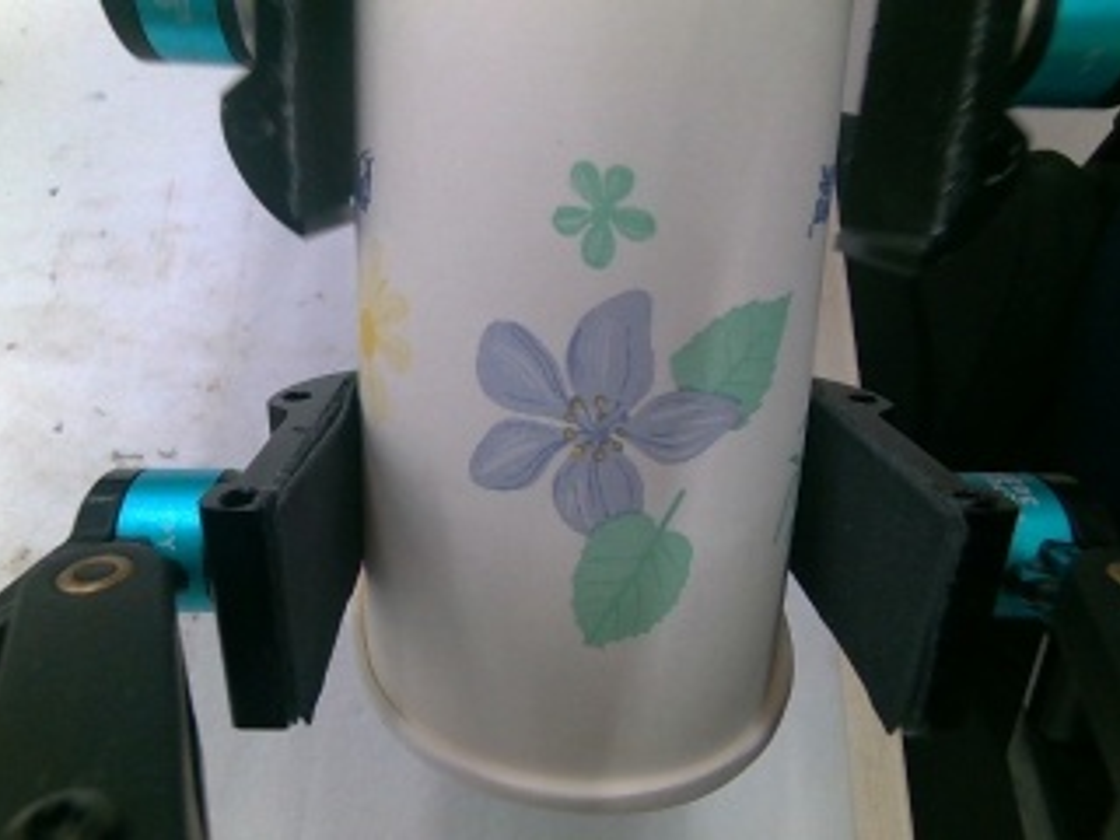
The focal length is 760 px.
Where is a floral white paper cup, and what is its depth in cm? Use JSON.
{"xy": [600, 131], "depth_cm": 6.0}
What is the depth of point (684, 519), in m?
0.07
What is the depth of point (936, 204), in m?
0.08
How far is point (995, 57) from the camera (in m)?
0.07
